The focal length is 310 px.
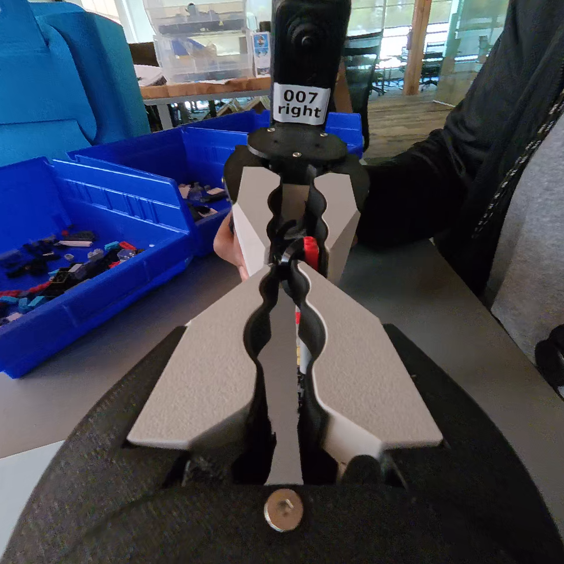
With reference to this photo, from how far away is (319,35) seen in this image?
0.646 feet

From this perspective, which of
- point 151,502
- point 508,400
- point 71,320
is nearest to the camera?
point 151,502

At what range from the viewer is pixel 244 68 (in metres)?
1.480

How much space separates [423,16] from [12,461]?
269.50 inches

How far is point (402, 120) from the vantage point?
4.580m

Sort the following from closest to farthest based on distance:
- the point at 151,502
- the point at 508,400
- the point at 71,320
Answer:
the point at 151,502, the point at 508,400, the point at 71,320

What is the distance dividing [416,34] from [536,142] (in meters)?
6.517

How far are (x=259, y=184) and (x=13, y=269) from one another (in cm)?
37.7

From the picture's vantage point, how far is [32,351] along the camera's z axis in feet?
0.826

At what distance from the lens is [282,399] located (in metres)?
0.220

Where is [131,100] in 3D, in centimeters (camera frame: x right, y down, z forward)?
(-28.3, -33.9, 61.0)

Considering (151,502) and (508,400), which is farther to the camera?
(508,400)

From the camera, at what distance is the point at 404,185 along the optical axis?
36.6 cm

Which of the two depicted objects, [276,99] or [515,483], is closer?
[515,483]

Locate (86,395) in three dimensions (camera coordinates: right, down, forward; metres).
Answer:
(-0.148, 0.087, 0.232)

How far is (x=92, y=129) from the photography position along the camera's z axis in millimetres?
515

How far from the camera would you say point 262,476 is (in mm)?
175

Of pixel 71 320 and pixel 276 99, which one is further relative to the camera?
pixel 71 320

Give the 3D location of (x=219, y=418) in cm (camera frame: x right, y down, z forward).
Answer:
(-1.4, 3.0, 6.7)

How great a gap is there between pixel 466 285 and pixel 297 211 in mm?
199

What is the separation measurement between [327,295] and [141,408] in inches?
2.58

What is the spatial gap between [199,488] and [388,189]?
0.367m

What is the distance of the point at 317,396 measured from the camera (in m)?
0.072
